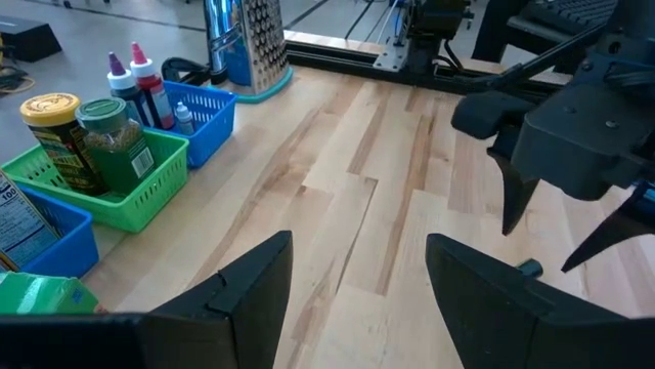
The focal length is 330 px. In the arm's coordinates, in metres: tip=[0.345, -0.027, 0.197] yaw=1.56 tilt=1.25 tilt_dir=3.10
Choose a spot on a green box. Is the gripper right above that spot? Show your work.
Green box: at (46, 295)
Going straight down, the gripper lands: below the image
Offset right in the image ≈ -0.147 m
Offset up in the image ≈ 0.021 m
Image right, in the arm's axes = (cos(yaw), sin(yaw)) = (cos(1.56), sin(1.56)) = (0.011, 1.000)
Image up, in the arm's axes = (-sin(yaw), cos(yaw)) = (-1.000, 0.011)
Move = offset right × image right + offset up × image up = -0.147 × (0.011, 1.000) + 0.021 × (-1.000, 0.011) = (-0.023, -0.147) m
Target = tip + move = (0.345, -0.027) + (-0.023, -0.147) = (0.322, -0.174) m
Length of the move = √((-0.023)² + (-0.147)²) = 0.149 m
Lined up (within 0.02 m)? 0.149 ≥ 0.02, so no
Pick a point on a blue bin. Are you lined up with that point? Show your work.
Blue bin: at (70, 254)
Going straight down, the gripper lands: below the image
Offset right in the image ≈ -0.219 m
Offset up in the image ≈ 0.109 m
Image right, in the arm's axes = (cos(yaw), sin(yaw)) = (cos(1.56), sin(1.56)) = (0.011, 1.000)
Image up, in the arm's axes = (-sin(yaw), cos(yaw)) = (-1.000, 0.011)
Move = offset right × image right + offset up × image up = -0.219 × (0.011, 1.000) + 0.109 × (-1.000, 0.011) = (-0.111, -0.218) m
Target = tip + move = (0.345, -0.027) + (-0.111, -0.218) = (0.234, -0.245) m
Length of the move = √((-0.111)² + (-0.218)²) = 0.245 m
Lined up (within 0.02 m)? 0.245 ≥ 0.02, so no
